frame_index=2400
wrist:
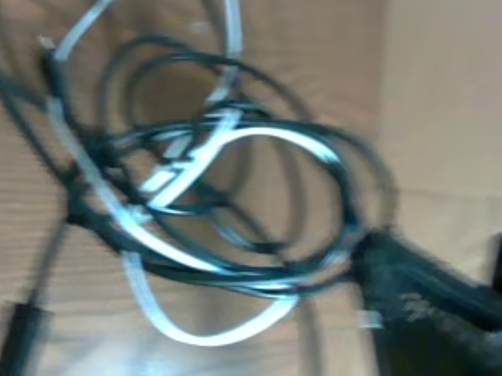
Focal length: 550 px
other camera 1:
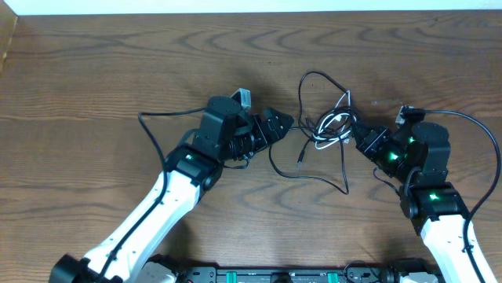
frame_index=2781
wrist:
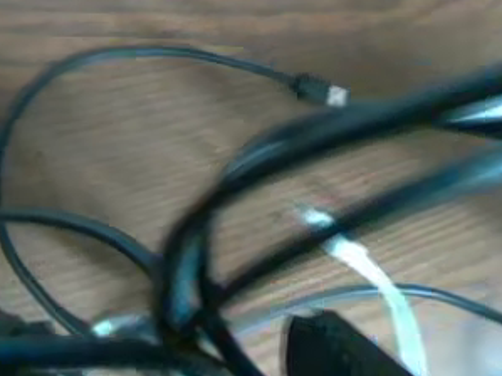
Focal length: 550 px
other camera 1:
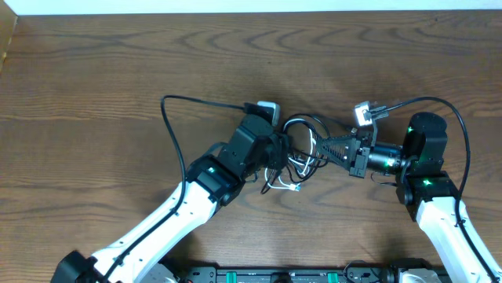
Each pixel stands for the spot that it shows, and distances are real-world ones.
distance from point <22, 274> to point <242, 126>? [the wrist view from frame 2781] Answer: Close to 14.1 cm.
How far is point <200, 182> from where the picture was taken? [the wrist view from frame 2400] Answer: Somewhere near 44.4 cm.
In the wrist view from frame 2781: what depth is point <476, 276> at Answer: 36.7 cm.
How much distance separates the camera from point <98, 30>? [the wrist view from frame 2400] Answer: The depth is 32.2 cm.
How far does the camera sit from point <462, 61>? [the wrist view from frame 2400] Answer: Somewhere near 84.5 cm.
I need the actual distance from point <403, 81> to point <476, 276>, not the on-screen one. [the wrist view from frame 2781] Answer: 13.2 cm
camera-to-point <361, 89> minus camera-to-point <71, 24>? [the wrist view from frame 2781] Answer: The gap is 9.3 cm.
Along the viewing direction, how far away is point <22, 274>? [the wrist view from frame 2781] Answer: 22.7 cm, roughly.
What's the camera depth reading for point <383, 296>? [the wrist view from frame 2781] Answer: Estimated at 32.6 cm.
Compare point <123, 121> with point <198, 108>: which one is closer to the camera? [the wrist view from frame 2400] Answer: The nearer one is point <123, 121>.
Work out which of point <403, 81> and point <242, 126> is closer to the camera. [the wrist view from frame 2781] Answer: That would be point <242, 126>.
